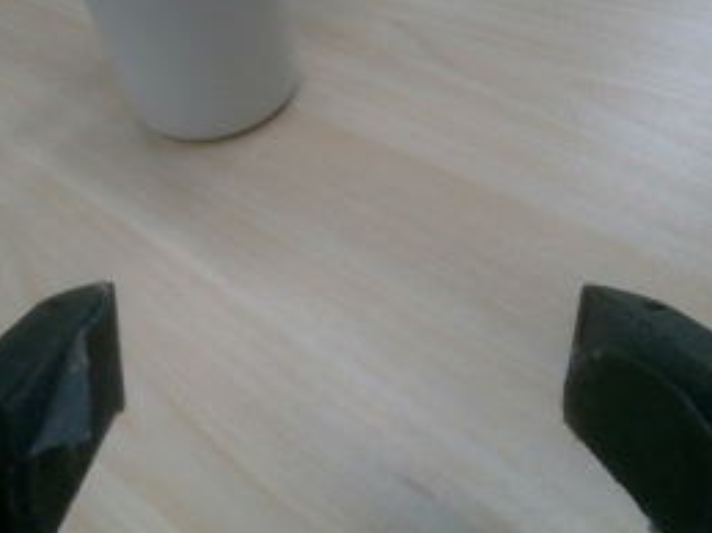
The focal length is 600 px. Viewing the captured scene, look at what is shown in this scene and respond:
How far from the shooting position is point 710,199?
192 millimetres

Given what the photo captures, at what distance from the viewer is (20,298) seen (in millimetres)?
186

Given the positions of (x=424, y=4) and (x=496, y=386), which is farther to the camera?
(x=424, y=4)

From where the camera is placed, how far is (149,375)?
0.542 ft

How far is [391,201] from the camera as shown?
7.90 inches

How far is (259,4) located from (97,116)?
0.312 ft

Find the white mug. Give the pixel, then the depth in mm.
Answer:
[185, 34], 189 mm

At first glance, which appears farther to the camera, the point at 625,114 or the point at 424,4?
the point at 424,4

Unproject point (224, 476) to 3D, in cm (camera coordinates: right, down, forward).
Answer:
(-3.3, 5.3, 14.6)

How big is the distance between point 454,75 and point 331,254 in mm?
99

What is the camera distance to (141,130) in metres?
0.237

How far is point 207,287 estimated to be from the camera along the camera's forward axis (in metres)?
0.184

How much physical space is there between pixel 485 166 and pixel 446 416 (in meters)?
0.092

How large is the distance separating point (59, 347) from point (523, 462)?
112 mm

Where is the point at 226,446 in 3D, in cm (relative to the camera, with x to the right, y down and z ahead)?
(-3.4, 4.7, 15.1)

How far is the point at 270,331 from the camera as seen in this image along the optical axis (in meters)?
0.172

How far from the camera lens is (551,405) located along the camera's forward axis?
0.154 m

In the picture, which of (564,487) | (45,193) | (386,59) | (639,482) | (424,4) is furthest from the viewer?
(424,4)
